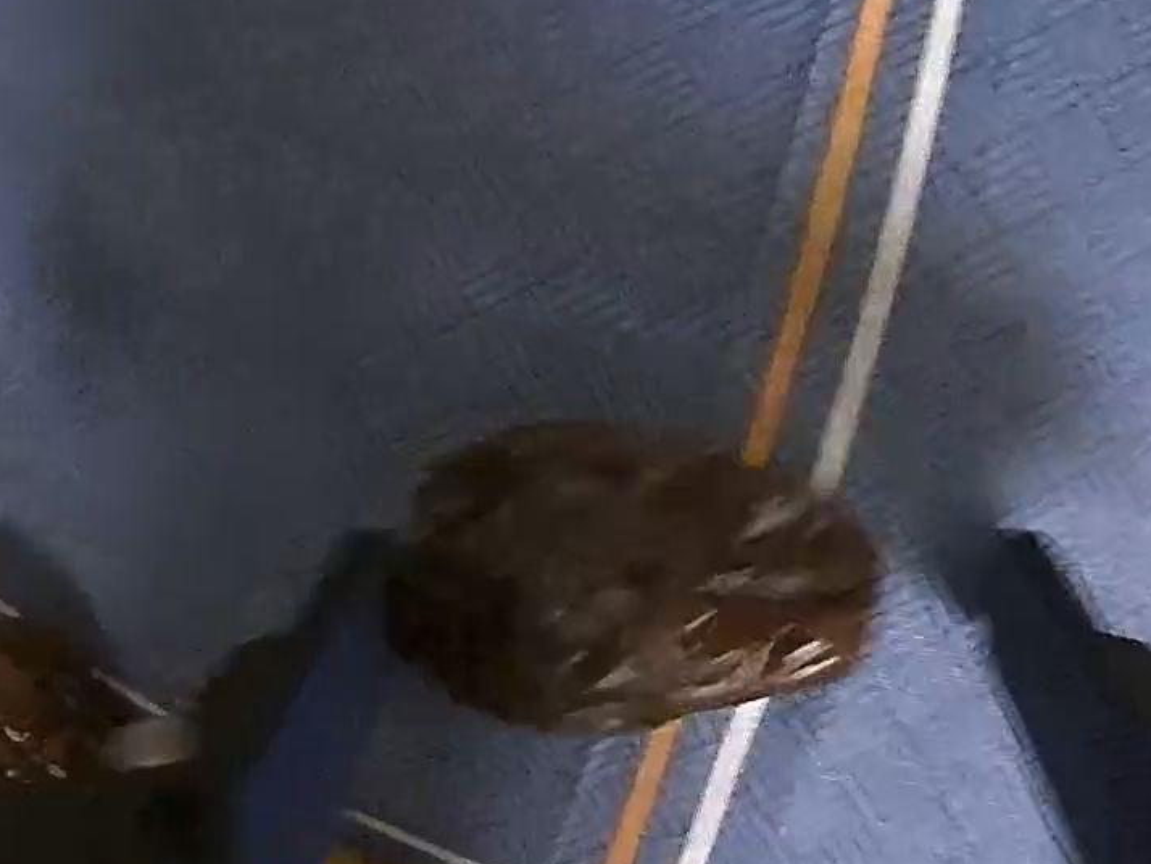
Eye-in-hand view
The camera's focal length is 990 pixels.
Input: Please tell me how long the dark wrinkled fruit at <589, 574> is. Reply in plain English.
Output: At its longest, the dark wrinkled fruit at <589, 574> measures roughly 5.3 cm.
